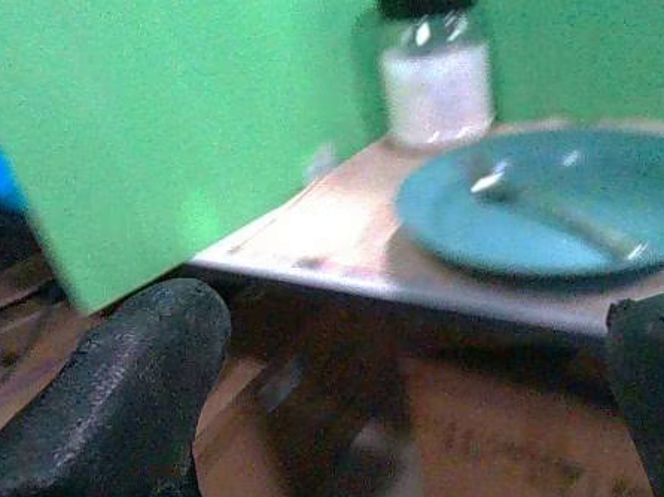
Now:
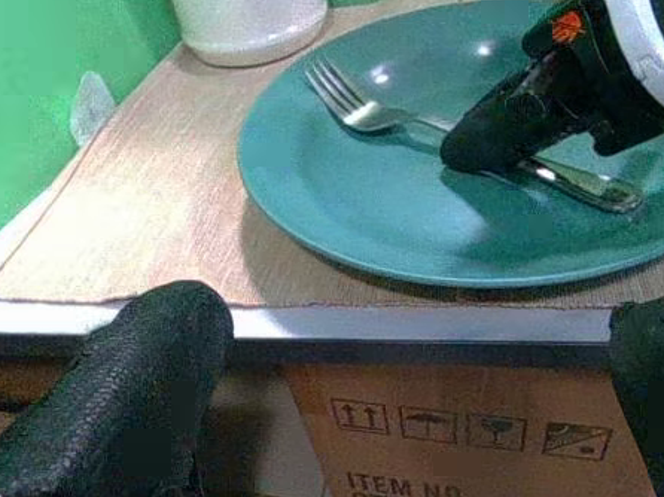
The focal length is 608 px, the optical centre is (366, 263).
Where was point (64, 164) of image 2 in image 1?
[296, 193]
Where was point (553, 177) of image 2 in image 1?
[592, 238]
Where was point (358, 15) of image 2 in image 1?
[511, 128]
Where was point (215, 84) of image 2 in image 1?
[400, 161]
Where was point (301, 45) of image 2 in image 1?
[465, 145]
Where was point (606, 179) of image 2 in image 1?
[627, 243]
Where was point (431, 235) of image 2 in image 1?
[499, 258]
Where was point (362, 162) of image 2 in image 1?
[475, 215]
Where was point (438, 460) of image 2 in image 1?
out of view
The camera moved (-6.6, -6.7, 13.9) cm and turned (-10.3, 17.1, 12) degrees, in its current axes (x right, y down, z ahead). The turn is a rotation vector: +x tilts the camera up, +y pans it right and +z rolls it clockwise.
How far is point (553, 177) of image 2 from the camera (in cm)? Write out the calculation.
In image 1: (592, 238)
Lens distortion: small
Corrected for the turn = (592, 238) rotated by (10.3, -17.1, -12) degrees = (384, 105)
Disparity in x = 384 - 553 = -169 px
Pixels from centre = 384 - 366 = 18 px
Depth = (focal length × move right - pixels from centre × move ahead) / disparity = (608 × (-6.6) - 18 × 13.9) / (-169) = (-4012.8 - 250.2) / (-169) = -4263 / (-169) = 25.2 cm
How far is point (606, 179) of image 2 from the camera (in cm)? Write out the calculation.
In image 1: (627, 243)
Lens distortion: small
Corrected for the turn = (627, 243) rotated by (10.3, -17.1, -12) degrees = (416, 104)
Disparity in x = 416 - 606 = -190 px
Pixels from centre = 416 - 366 = 50 px
Depth = (focal length × move right - pixels from centre × move ahead) / disparity = (608 × (-6.6) - 50 × 13.9) / (-190) = (-4012.8 - 695) / (-190) = -4707.8 / (-190) = 24.8 cm
